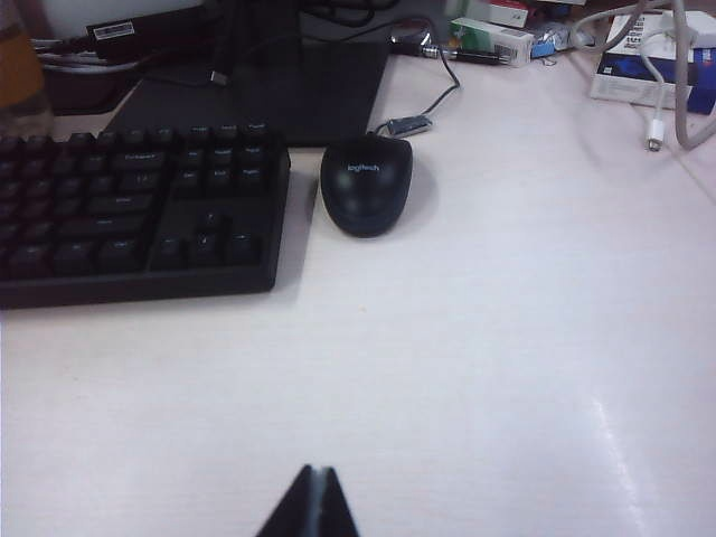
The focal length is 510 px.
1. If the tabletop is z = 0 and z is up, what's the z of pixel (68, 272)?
24mm
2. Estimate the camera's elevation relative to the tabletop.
204mm
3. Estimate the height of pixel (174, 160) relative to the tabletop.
37mm
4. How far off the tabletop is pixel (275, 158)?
34mm
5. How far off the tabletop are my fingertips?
113mm
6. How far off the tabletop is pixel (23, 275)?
24mm
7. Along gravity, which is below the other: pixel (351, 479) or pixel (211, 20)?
pixel (351, 479)
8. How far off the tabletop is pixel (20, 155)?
41mm
